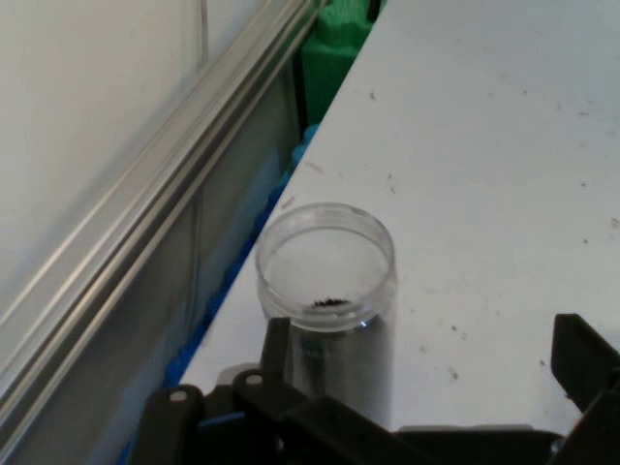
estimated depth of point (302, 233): 269 millimetres
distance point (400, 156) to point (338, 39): 367 millimetres
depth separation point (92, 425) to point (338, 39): 157 millimetres
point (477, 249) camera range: 481 millimetres
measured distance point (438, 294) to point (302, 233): 217 millimetres
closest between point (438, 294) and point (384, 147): point (438, 294)
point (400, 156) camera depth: 566 millimetres
